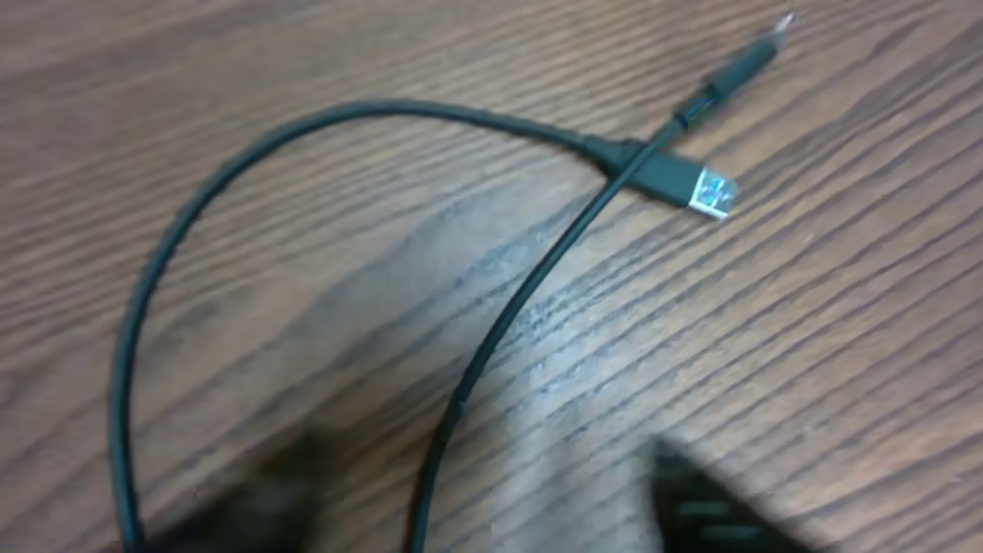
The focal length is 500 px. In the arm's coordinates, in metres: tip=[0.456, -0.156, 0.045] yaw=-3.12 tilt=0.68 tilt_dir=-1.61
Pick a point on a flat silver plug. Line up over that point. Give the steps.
Flat silver plug: at (714, 194)
Where the gripper would land: (480, 433)
Gap right in the image ≈ 0.072 m
Gap up in the image ≈ 0.072 m
Image right, in the arm's axes = (cos(yaw), sin(yaw)) = (cos(-3.12), sin(-3.12)) = (-1.000, -0.022)
Image up, in the arm's axes = (-sin(yaw), cos(yaw)) = (0.022, -1.000)
Move = gap right × image right + gap up × image up = 0.072 × (-1.000, -0.022) + 0.072 × (0.022, -1.000) = (-0.070, -0.074) m
Goal = tip + move = (0.456, -0.156) + (-0.070, -0.074) = (0.386, -0.230) m
Length of the move = √((-0.070)² + (-0.074)²) = 0.102 m
Lined up to begin with (within 0.02 m)? 0.102 ≥ 0.02, so no
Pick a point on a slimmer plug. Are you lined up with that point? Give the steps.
Slimmer plug: at (753, 62)
Where the gripper would land: (480, 433)
Gap right in the image ≈ 0.087 m
Gap up in the image ≈ 0.118 m
Image right, in the arm's axes = (cos(yaw), sin(yaw)) = (cos(-3.12), sin(-3.12)) = (-1.000, -0.022)
Image up, in the arm's axes = (-sin(yaw), cos(yaw)) = (0.022, -1.000)
Move = gap right × image right + gap up × image up = 0.087 × (-1.000, -0.022) + 0.118 × (0.022, -1.000) = (-0.084, -0.120) m
Goal = tip + move = (0.456, -0.156) + (-0.084, -0.120) = (0.372, -0.276) m
Length of the move = √((-0.084)² + (-0.120)²) = 0.146 m
Lined up (within 0.02 m)? 0.146 ≥ 0.02, so no
